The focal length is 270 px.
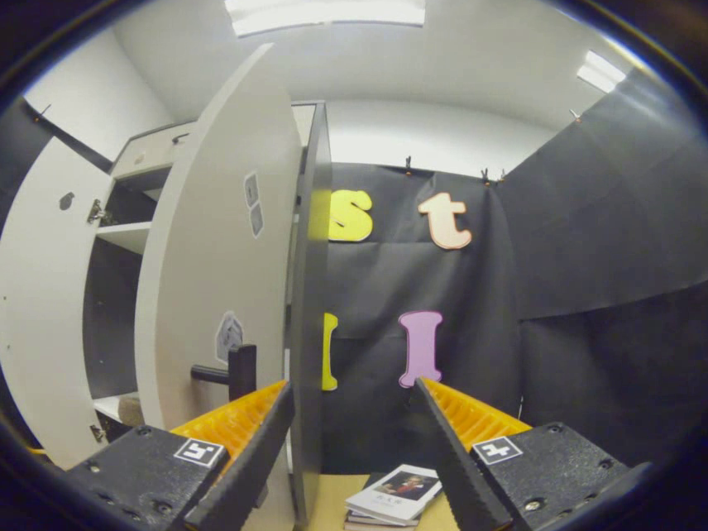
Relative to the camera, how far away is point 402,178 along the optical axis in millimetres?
1086

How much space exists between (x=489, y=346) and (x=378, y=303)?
428 millimetres

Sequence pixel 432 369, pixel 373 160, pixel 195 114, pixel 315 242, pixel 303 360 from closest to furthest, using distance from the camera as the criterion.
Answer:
pixel 303 360 → pixel 315 242 → pixel 432 369 → pixel 373 160 → pixel 195 114

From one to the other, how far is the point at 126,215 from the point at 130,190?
0.258 ft

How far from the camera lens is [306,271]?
359 mm

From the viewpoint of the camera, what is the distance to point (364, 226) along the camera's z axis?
949 millimetres

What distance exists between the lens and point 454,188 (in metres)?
1.047

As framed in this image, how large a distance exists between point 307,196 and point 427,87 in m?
2.084

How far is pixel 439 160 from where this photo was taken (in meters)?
1.155

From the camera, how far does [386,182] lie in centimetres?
106.3

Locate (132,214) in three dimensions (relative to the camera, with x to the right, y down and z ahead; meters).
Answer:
(-0.579, -0.165, 0.501)

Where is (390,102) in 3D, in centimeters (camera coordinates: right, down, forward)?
(30.9, -150.6, 175.4)

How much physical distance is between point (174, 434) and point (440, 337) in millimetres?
847

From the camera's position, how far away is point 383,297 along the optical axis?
844 mm

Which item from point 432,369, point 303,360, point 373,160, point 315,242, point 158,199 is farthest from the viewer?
point 373,160

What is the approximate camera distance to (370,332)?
811 mm

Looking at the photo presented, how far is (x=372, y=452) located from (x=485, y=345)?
1.892 feet

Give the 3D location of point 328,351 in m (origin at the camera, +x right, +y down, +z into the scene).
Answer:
(-0.079, 0.310, 0.795)

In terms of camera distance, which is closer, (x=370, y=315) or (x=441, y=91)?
(x=370, y=315)

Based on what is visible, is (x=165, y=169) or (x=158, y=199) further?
(x=158, y=199)

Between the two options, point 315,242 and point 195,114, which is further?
point 195,114

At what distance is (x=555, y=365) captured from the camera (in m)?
0.611

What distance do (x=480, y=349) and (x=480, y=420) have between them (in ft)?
2.726
